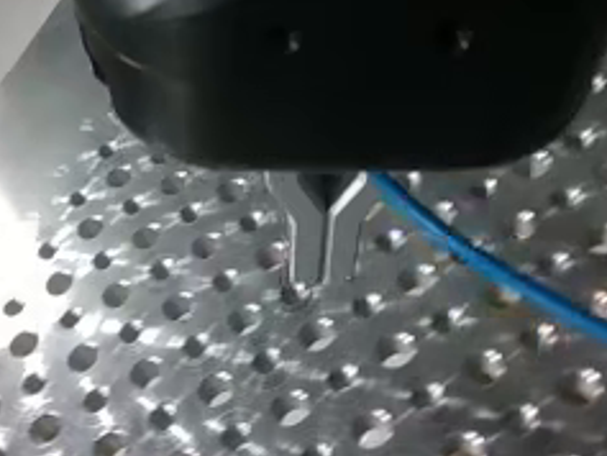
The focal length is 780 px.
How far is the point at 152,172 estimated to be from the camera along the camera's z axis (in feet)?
0.79

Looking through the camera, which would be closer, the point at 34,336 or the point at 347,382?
the point at 347,382

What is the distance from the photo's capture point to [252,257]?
0.699 feet

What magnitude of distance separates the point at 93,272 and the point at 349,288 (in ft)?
0.25

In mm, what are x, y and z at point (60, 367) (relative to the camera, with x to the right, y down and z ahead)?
(-65, 37, 205)

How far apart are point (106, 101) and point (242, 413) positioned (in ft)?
0.43

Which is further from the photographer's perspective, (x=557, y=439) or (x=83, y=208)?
(x=83, y=208)

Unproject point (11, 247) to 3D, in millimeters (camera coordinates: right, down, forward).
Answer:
(-90, 6, 236)

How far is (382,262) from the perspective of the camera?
20.3 cm

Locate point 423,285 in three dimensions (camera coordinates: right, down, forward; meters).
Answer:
(0.030, 0.014, 0.196)

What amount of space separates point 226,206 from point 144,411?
65mm

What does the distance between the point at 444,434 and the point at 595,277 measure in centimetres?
5.2

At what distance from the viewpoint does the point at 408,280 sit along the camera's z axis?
19.8 cm

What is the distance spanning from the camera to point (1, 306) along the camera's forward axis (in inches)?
8.77

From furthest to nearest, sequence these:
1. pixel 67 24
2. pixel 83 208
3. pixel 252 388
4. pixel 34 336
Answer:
pixel 67 24 > pixel 83 208 > pixel 34 336 > pixel 252 388

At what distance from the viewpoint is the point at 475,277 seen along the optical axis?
194 mm

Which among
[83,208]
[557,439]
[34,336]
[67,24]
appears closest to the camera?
[557,439]

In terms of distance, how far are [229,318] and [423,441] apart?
0.06 m

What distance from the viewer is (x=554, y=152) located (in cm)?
21.0

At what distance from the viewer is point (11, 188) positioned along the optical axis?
0.25 meters

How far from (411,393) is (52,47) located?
0.647 ft

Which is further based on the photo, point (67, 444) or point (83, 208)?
point (83, 208)

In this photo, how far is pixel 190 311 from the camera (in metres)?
0.21
